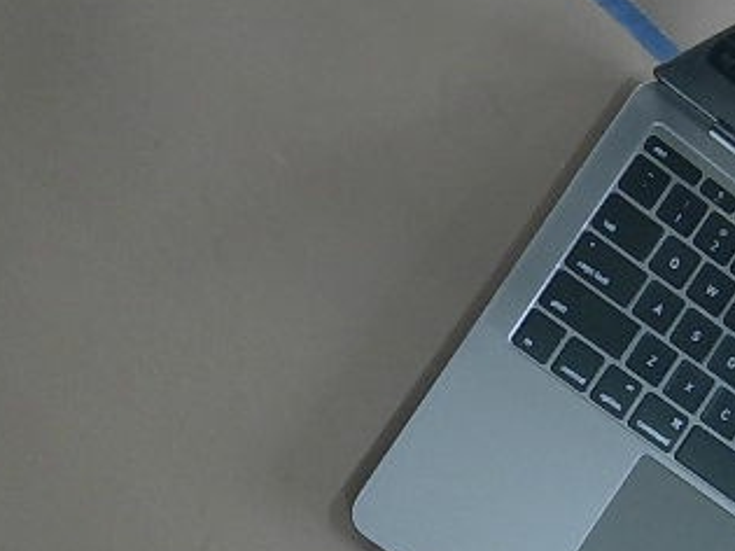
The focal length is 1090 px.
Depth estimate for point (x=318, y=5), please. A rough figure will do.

~423mm

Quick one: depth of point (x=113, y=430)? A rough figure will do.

~404mm

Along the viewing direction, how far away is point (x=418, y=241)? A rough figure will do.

~423mm

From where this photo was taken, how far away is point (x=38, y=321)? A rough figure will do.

~403mm

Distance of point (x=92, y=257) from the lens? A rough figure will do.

~407mm

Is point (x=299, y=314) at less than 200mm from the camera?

No

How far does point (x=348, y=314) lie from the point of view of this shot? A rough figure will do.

~418mm

